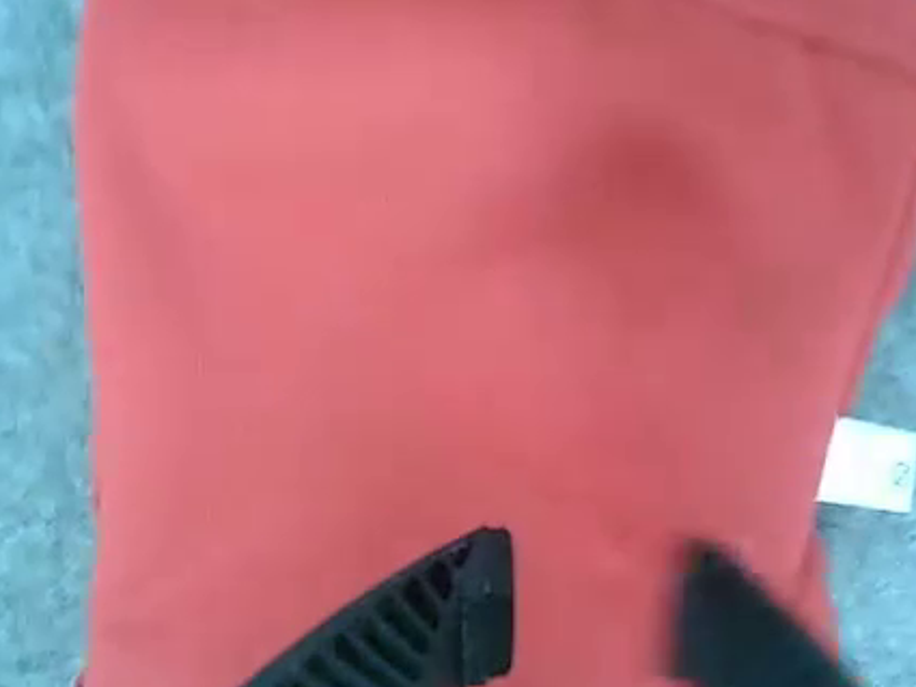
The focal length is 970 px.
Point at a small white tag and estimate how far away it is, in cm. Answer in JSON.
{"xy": [871, 459], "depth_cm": 21.2}
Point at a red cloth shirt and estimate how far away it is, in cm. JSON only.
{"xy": [503, 207], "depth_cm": 17.9}
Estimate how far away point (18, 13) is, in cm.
17.4
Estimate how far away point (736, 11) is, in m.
0.178
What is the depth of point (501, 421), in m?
0.191
